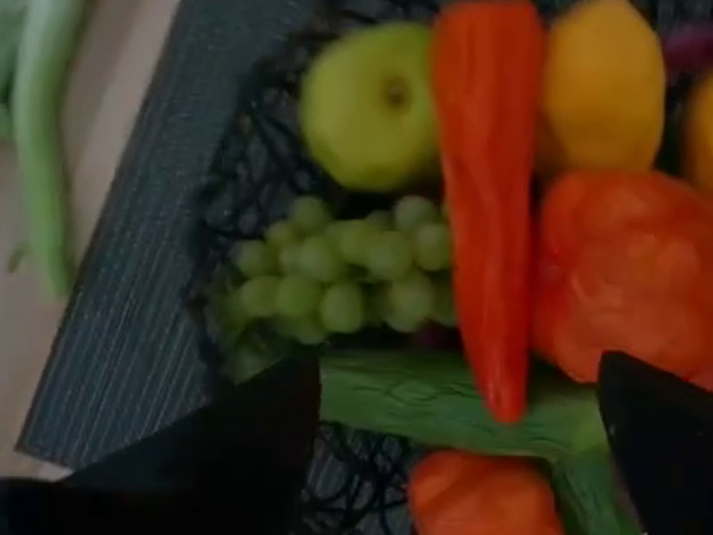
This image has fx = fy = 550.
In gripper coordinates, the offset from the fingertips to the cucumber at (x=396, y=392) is 2 centimetres to the left, 6 centimetres down and 10 centimetres forward.
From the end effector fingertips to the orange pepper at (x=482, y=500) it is 12 centimetres.
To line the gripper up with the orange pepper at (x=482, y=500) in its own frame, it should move 2 centimetres to the right and 10 centimetres down.
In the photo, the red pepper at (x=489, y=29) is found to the right of the gripper.
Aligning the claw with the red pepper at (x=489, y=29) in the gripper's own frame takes 2 centimetres to the right and 7 centimetres up.
